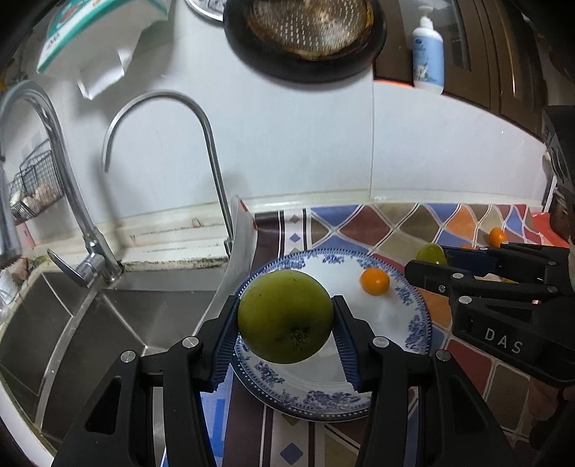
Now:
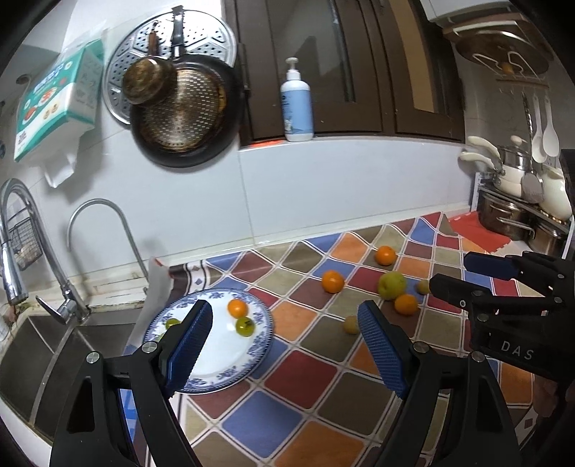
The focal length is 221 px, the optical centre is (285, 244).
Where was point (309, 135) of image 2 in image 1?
[440, 89]
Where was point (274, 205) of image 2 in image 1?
[400, 155]
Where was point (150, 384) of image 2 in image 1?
on the gripper
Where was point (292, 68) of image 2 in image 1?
[425, 16]
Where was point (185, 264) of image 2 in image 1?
[280, 212]
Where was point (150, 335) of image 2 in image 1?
hidden
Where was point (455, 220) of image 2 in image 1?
[533, 216]
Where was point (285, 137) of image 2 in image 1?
[412, 84]
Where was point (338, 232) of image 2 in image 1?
[454, 203]
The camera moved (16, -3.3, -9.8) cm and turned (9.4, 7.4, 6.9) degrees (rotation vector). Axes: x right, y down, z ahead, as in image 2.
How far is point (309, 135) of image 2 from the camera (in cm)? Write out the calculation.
Same point in image 1: (440, 89)
Lens distortion: too large to triangulate
Depth: about 42.2 cm
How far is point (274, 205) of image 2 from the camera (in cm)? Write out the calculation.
Same point in image 1: (400, 155)
Lens distortion: too large to triangulate
Depth: about 45.9 cm
